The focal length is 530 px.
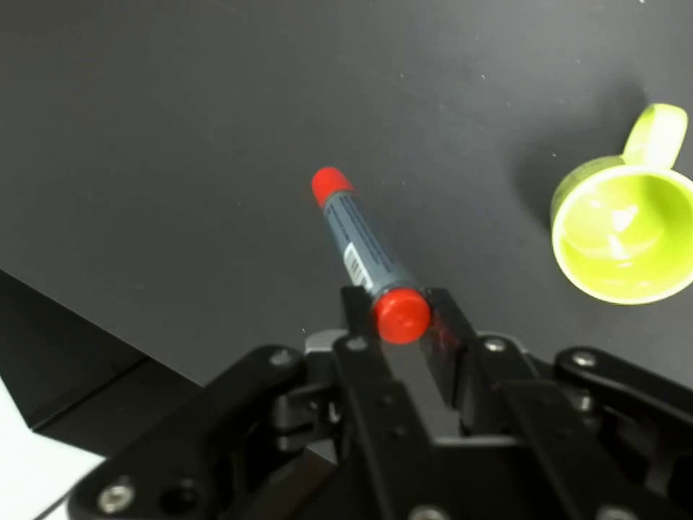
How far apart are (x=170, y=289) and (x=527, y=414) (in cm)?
54.7

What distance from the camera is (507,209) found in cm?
45.5

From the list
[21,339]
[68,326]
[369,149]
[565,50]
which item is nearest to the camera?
[565,50]

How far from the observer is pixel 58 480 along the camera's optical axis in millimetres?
920

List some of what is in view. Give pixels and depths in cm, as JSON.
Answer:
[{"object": "marker", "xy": [360, 242], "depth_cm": 19.1}]

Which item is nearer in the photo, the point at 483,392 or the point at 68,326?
the point at 483,392

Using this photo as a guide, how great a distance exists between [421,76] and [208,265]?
0.29 m

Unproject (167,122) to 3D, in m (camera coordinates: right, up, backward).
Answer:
(-0.186, 0.143, -0.537)

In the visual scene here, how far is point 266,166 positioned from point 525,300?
26.8 cm

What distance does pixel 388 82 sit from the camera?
0.46m

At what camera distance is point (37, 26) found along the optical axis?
558 millimetres

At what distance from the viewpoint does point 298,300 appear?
542mm

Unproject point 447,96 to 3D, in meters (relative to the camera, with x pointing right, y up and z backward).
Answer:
(0.082, 0.135, -0.447)

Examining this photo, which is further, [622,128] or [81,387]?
[81,387]

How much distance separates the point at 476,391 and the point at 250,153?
1.416ft

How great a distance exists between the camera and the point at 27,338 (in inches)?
38.89

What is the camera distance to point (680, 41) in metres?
0.39

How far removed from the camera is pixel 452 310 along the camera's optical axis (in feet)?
0.51
